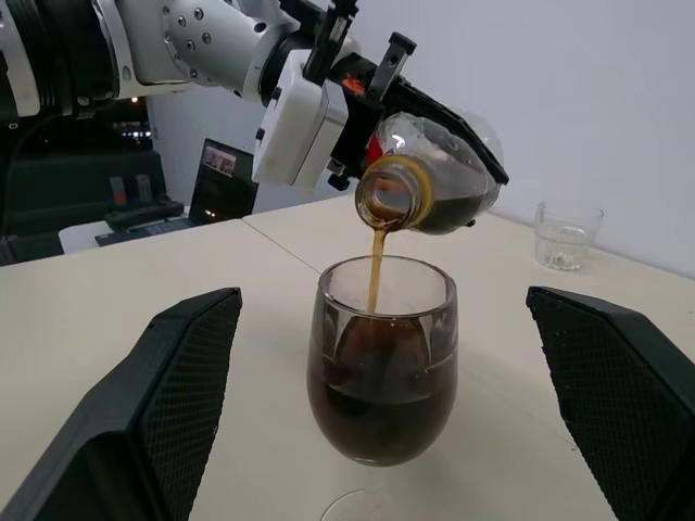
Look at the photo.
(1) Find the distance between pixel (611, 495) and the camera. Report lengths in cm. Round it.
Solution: approximately 7 centimeters
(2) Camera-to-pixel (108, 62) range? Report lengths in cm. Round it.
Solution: approximately 22 centimeters
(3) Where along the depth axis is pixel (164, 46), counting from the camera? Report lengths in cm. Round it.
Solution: approximately 23 centimeters
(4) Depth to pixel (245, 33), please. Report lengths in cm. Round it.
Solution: approximately 21 centimeters
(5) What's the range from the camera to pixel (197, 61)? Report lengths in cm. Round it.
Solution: approximately 23 centimeters
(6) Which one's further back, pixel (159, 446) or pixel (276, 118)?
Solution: pixel (276, 118)
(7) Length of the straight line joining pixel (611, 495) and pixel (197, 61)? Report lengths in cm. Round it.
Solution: approximately 25 centimeters
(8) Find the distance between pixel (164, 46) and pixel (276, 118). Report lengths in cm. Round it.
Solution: approximately 11 centimeters
